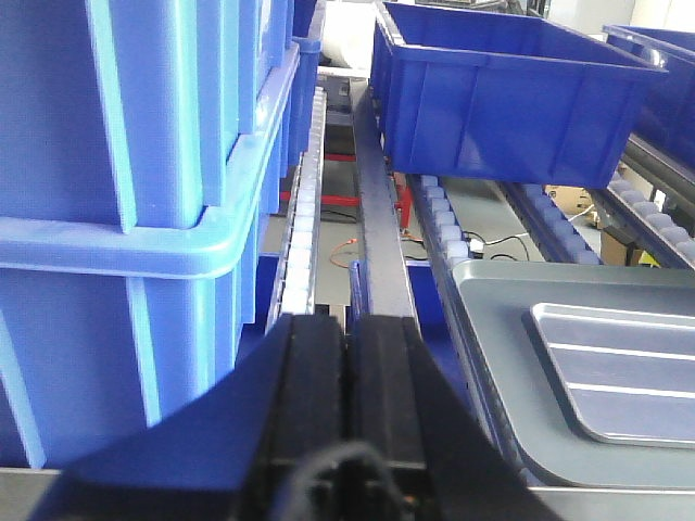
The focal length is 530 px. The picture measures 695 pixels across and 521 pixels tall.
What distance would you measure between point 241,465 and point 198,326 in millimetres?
220

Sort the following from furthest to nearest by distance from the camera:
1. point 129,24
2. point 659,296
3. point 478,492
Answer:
point 659,296 > point 129,24 > point 478,492

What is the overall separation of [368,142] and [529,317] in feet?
1.460

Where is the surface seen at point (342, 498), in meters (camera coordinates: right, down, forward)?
(0.001, 0.035, 0.071)

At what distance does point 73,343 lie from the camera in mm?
269

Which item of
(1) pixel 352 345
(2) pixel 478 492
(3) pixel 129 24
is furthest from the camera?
(3) pixel 129 24

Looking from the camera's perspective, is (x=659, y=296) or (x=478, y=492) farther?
(x=659, y=296)

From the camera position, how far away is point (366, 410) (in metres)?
0.082

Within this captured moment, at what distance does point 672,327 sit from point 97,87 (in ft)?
1.618

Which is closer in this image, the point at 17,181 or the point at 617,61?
the point at 17,181

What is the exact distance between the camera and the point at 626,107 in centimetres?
68.7

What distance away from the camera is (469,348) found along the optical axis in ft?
1.519

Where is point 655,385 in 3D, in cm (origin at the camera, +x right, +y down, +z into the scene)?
(24.1, 11.3, 40.7)

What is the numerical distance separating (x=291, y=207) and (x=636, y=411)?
0.399 metres

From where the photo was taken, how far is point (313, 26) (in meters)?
0.834

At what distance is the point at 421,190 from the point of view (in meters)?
0.756

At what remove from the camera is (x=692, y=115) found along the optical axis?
0.734 meters

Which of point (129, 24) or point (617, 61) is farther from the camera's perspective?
point (617, 61)

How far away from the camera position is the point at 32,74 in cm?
21.0

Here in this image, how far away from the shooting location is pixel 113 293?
254 mm

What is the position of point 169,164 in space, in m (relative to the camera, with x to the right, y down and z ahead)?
(-0.072, -0.031, 0.234)

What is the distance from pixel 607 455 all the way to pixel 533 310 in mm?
167

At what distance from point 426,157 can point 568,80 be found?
0.200 metres
